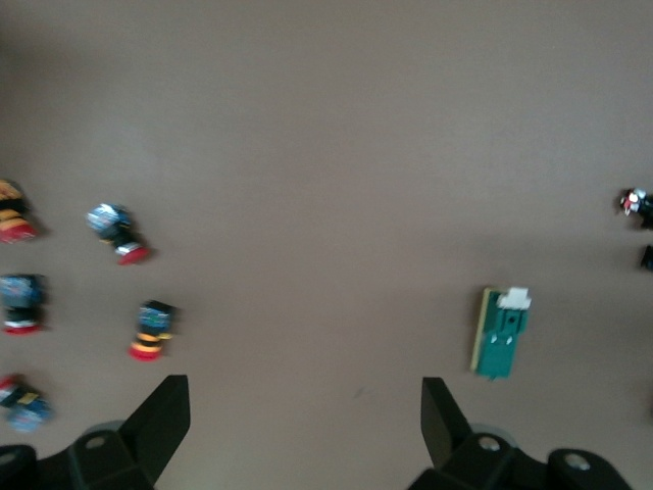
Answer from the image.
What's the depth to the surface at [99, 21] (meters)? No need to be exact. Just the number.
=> 0.49
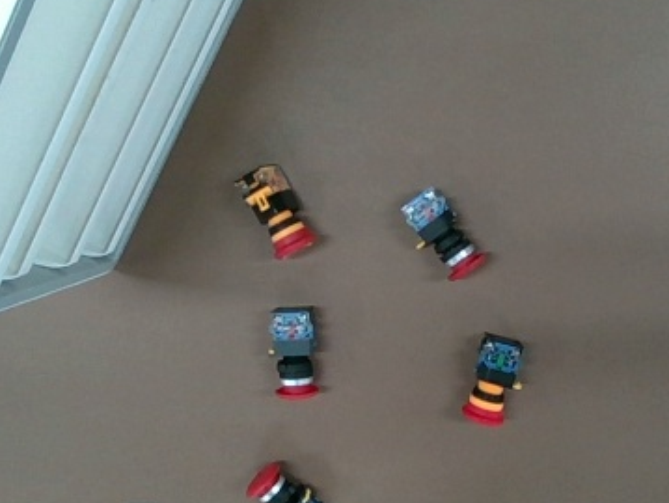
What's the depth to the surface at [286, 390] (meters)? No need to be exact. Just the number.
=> 0.63
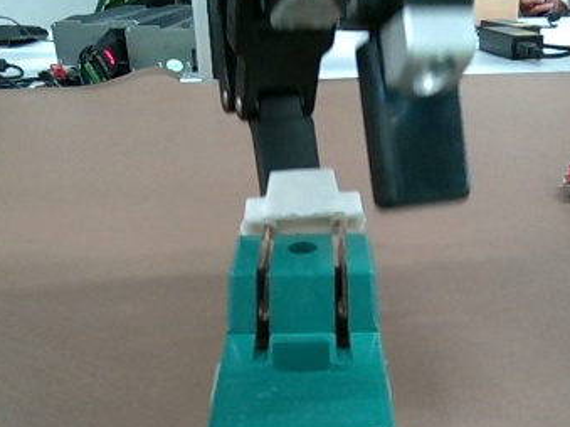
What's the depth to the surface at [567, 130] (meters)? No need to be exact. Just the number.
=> 0.49
